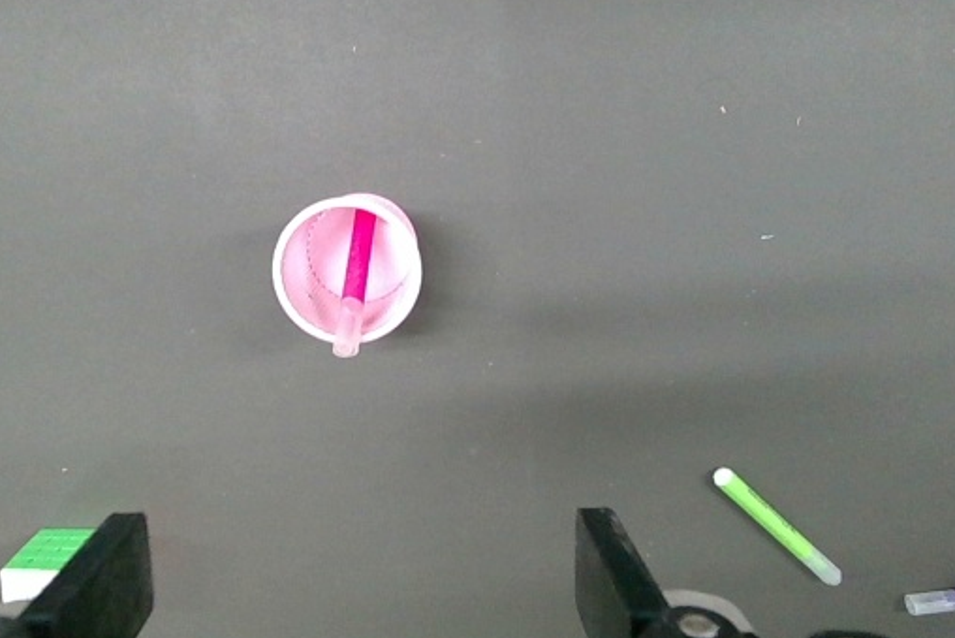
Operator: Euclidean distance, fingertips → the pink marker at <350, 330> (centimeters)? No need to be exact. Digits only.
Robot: 29
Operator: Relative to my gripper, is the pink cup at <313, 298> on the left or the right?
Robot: left
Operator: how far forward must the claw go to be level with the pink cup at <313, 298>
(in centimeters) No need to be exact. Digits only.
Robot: 33
